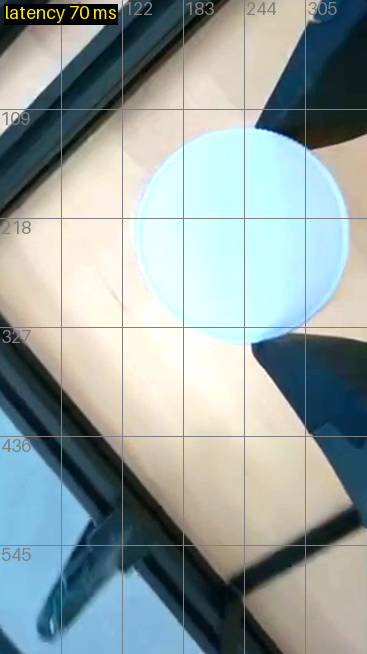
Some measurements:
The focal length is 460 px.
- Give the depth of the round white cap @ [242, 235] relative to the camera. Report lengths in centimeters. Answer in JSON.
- {"value_cm": 9.3}
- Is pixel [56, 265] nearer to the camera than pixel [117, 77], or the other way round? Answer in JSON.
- {"value": "pixel [117, 77]"}
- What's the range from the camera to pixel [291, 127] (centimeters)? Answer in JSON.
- {"value_cm": 9.2}
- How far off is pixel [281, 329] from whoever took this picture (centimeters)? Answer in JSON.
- {"value_cm": 9.8}
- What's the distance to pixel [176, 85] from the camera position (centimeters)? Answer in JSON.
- {"value_cm": 18.6}
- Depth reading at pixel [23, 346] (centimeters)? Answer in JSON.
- {"value_cm": 22.7}
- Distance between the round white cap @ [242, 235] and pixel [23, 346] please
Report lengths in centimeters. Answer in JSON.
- {"value_cm": 16.3}
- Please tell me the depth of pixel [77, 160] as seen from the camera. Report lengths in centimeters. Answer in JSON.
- {"value_cm": 20.1}
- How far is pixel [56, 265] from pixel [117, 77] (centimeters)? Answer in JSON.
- {"value_cm": 8.8}
